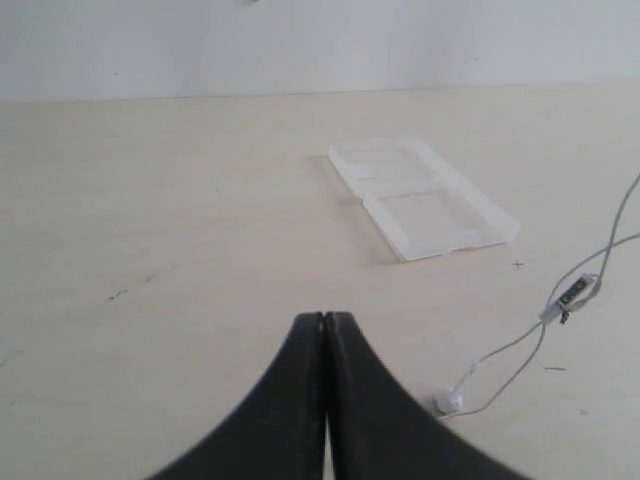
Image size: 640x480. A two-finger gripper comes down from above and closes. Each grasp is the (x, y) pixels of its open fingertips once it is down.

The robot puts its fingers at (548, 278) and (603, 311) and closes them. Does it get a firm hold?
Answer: Yes

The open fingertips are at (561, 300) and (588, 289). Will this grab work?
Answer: No

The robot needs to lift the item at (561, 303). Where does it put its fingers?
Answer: [[556, 283], [594, 306]]

